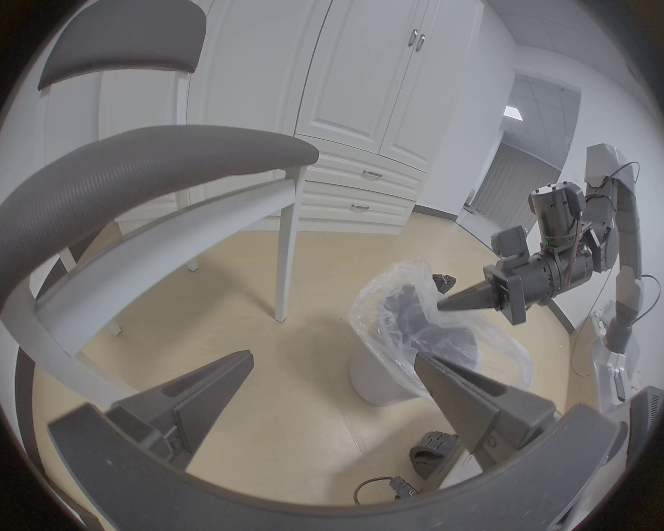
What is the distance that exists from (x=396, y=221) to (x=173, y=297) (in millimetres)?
1160

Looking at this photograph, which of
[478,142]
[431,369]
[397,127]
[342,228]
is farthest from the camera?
[478,142]

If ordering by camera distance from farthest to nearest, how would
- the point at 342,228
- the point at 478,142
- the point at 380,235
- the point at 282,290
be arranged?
the point at 478,142, the point at 380,235, the point at 342,228, the point at 282,290

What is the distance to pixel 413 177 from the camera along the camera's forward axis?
885 millimetres

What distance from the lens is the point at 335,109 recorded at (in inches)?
21.89

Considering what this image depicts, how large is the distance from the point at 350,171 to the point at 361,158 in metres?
0.077

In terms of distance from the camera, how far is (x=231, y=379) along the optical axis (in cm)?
7.0

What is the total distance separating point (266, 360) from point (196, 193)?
26.25 inches

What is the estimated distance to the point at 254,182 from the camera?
2.147 ft

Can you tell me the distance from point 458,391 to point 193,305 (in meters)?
0.602

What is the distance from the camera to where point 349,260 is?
80.8cm

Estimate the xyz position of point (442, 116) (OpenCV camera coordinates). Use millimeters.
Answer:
(588, -798, 678)

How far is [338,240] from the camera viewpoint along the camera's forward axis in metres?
0.919

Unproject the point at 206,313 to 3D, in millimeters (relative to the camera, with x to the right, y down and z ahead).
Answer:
(-355, 131, 438)

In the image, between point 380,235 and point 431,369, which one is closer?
point 431,369

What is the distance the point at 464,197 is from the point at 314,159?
8.565 ft

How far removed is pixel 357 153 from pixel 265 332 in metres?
0.778

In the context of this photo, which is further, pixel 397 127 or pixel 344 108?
pixel 397 127

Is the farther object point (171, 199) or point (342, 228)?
point (342, 228)

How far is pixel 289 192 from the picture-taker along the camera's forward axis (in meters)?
0.258

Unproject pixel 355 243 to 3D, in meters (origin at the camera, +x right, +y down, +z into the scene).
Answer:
(0.125, -0.126, 0.944)

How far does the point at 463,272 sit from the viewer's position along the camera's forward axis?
40.78 inches

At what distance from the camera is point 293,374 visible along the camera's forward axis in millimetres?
384
